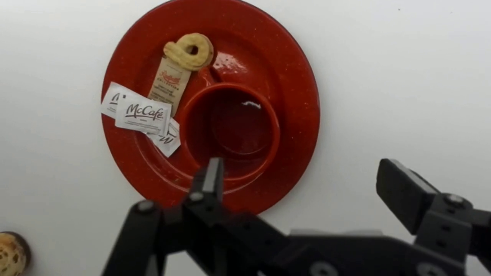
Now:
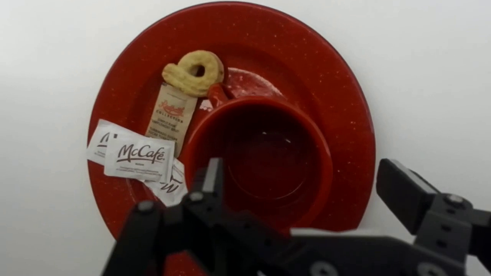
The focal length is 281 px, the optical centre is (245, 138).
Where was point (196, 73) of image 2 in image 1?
[191, 52]
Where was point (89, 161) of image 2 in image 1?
[102, 114]
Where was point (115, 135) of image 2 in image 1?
[124, 96]
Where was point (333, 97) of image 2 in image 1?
[293, 83]
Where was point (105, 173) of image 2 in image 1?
[115, 125]
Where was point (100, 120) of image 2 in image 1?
[112, 82]
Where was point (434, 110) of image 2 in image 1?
[366, 99]
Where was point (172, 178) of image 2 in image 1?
[168, 133]
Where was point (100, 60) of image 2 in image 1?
[111, 30]
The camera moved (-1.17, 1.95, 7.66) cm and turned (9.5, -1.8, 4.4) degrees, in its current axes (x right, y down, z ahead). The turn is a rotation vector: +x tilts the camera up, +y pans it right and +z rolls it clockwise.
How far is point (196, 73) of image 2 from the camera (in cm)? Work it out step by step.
Same point in image 1: (191, 52)
Lens distortion: small
Corrected for the turn = (191, 52) rotated by (-9.5, 1.8, -4.4) degrees = (197, 105)
Disparity in y = 105 - 73 = 32 px
Pixels from centre = 105 - 138 = -33 px
Depth = (focal length · move down - pixels from centre · move ahead) / disparity = (281 · 1.95 - (-33) · 7.66) / 32 = (547.95 - (-252.78)) / 32 = 800.73 / 32 = 25.0 cm
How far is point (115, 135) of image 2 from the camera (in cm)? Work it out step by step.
Same point in image 1: (124, 96)
Lens distortion: small
Corrected for the turn = (124, 96) rotated by (-9.5, 1.8, -4.4) degrees = (134, 152)
Disparity in x = 134 - 115 = 19 px
Pixels from centre = 134 - 245 = -111 px
Depth = (focal length · move right - pixels from centre · move ahead) / disparity = (281 · (-1.17) - (-111) · 7.66) / 19 = (-328.77 - (-850.26)) / 19 = 521.49 / 19 = 27.4 cm
